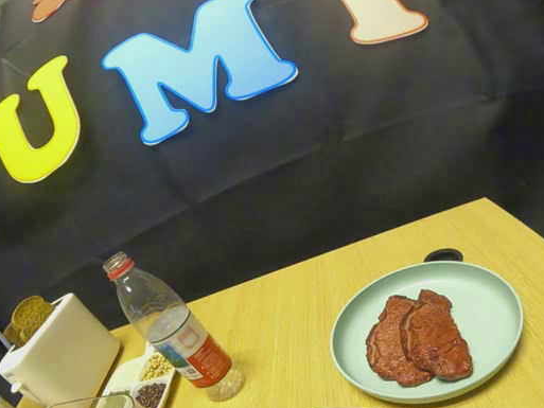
Which object, the point at (37,346) or the point at (528,342), has more distance to the camera? Answer in JSON.
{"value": "point at (37,346)"}
The point at (86,342) and the point at (57,374): which of them is farther from the lens? Answer in JSON.
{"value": "point at (86,342)"}
What's the depth of the point at (325,259) in this frame in cm? Answer in JSON.
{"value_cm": 57.6}
camera to the point at (85,365) distance pls
[cm] Answer in JSON.
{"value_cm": 47.5}
the depth at the point at (64,386) in cm? Answer in JSON.
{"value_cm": 41.0}
Can you measure the point at (37,346) to the point at (57,374) in cm? Answer in JSON.
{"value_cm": 6.4}
